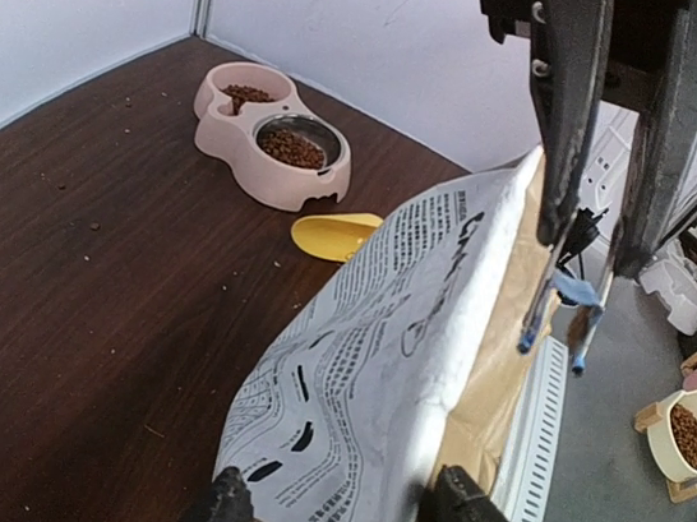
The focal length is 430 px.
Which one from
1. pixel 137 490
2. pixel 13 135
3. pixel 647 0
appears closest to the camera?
pixel 647 0

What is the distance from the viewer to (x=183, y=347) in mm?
367

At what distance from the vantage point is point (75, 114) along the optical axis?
1.691 ft

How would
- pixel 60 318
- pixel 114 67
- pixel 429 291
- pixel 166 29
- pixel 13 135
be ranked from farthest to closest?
pixel 166 29, pixel 114 67, pixel 13 135, pixel 60 318, pixel 429 291

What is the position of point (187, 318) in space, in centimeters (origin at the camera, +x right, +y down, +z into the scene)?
(-15.3, 5.4, 38.6)

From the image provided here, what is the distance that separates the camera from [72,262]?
1.241 ft

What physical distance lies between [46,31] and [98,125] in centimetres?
18.4

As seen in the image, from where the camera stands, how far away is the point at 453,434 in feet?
0.34

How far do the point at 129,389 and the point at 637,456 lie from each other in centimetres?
59.9

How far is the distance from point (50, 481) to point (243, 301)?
250 mm

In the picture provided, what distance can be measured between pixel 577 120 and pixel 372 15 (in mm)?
720

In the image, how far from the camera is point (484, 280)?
137 mm

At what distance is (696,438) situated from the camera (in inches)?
16.19

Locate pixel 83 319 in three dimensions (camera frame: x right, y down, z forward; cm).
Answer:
(-24.7, 5.4, 34.7)

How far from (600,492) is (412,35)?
735 millimetres

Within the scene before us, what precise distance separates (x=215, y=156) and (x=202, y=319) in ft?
0.81

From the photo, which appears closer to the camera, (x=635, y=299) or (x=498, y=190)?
(x=498, y=190)

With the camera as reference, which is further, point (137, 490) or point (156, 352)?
point (156, 352)

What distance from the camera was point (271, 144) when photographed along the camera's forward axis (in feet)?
1.78

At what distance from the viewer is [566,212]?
0.259 feet

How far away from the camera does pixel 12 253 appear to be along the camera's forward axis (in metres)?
0.36

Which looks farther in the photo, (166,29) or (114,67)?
(166,29)

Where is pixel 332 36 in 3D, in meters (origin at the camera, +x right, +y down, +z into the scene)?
(-0.028, -0.416, 0.723)
